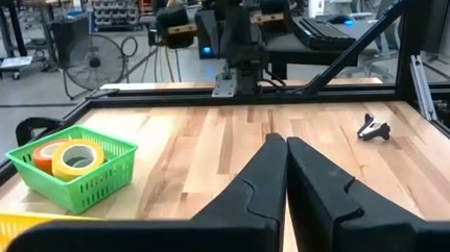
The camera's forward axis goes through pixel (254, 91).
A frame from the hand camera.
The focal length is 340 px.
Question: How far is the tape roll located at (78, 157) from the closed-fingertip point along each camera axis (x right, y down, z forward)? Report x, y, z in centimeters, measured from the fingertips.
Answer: -24.9, 7.1, 34.6

